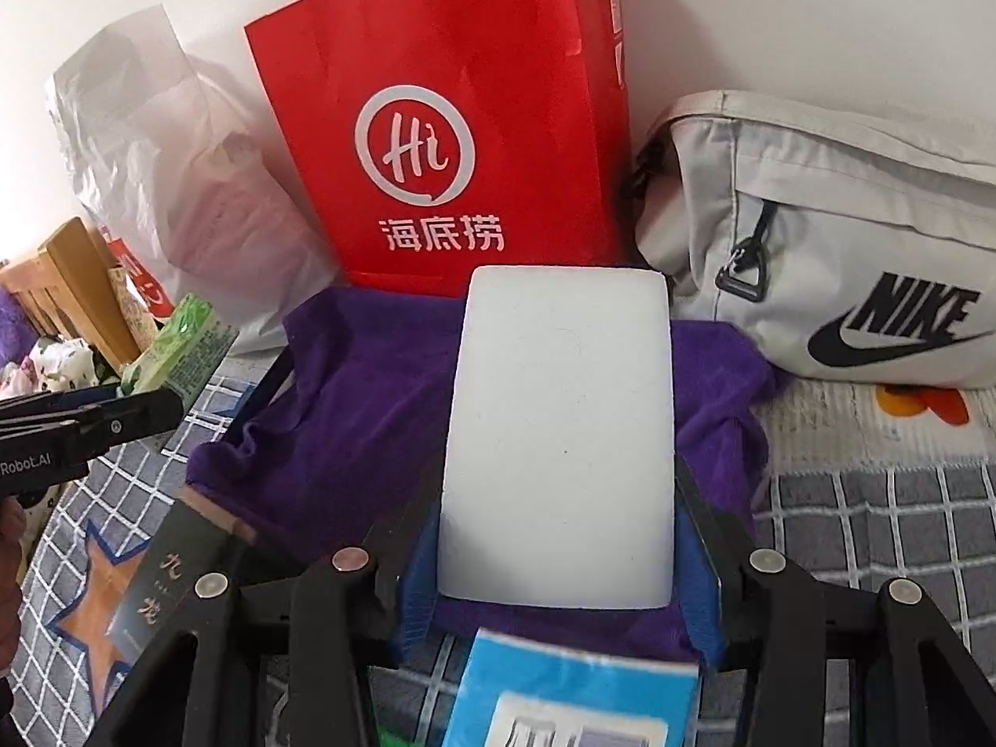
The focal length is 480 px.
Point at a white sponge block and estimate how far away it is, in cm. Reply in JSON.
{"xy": [556, 505], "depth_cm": 9.9}
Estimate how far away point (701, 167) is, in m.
0.265
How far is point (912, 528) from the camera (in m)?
0.215
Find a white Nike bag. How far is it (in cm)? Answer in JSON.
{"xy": [873, 250], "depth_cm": 23.4}
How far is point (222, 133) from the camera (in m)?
0.309
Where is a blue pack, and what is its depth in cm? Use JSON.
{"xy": [556, 739], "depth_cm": 13.1}
